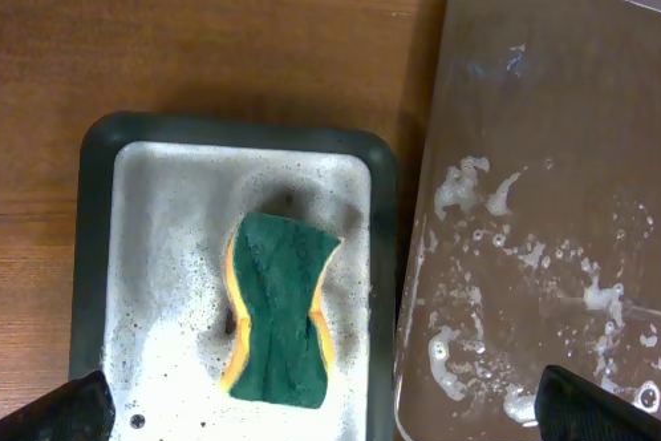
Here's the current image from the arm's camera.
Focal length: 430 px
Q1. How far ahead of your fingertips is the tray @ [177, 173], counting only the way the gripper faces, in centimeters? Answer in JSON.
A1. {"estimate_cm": 20.8}

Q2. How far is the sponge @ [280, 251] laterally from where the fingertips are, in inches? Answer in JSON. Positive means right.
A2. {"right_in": -1.2}

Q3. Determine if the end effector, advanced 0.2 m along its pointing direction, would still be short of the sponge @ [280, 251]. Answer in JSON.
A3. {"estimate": false}

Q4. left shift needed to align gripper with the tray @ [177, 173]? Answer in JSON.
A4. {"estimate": true}

